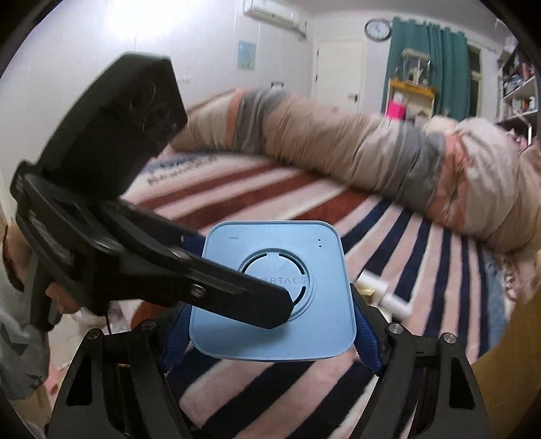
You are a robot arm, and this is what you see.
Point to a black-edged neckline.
I don't see any black-edged neckline in this image.
